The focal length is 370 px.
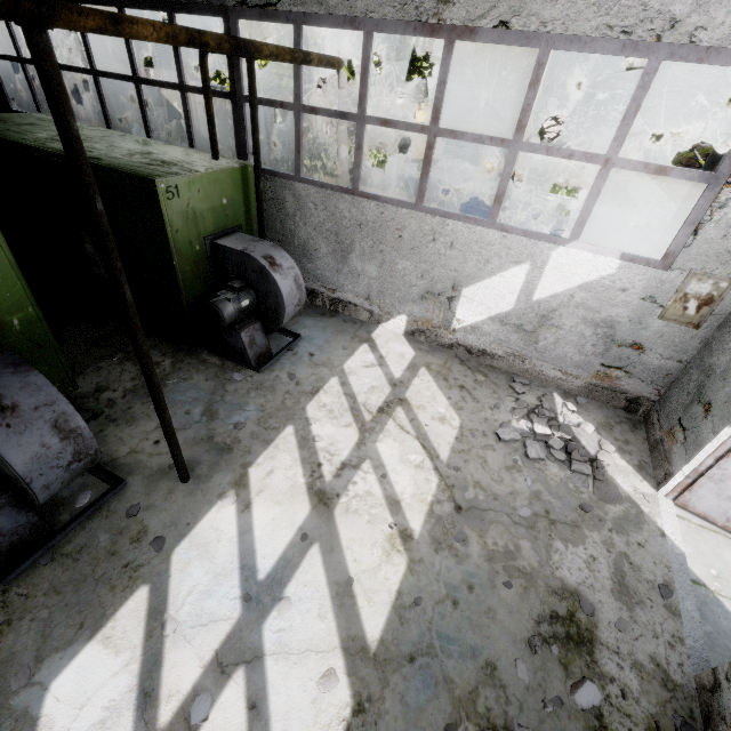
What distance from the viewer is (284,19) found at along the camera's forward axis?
5988 mm

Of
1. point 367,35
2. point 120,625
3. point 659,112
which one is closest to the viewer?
point 120,625

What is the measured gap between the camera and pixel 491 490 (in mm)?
5203

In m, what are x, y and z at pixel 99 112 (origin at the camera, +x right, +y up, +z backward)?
(-10.02, 9.55, -13.80)

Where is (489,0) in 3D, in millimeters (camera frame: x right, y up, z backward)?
(1629, 4797, -4805)

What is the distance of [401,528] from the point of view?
182 inches

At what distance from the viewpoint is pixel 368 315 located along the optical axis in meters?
8.32

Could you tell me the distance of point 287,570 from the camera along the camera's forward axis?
13.4ft

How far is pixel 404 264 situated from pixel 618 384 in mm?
4546

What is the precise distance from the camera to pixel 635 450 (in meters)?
6.12

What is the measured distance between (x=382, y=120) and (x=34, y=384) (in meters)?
6.10

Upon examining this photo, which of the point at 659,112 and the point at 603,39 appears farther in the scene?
the point at 659,112

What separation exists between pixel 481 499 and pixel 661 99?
34.5ft

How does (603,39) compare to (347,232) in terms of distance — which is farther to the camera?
(347,232)

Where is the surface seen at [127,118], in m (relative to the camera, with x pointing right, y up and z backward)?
(-8.87, 9.21, -13.62)

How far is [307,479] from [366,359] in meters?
2.95

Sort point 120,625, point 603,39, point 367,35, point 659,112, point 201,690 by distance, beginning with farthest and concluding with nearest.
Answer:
point 659,112 > point 367,35 > point 603,39 > point 120,625 > point 201,690

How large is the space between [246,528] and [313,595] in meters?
1.13

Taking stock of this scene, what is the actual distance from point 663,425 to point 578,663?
163 inches

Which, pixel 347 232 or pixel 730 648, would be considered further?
pixel 347 232

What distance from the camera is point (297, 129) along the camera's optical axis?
6.84 m

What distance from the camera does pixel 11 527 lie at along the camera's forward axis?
3.80m

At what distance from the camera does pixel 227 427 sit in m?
5.59
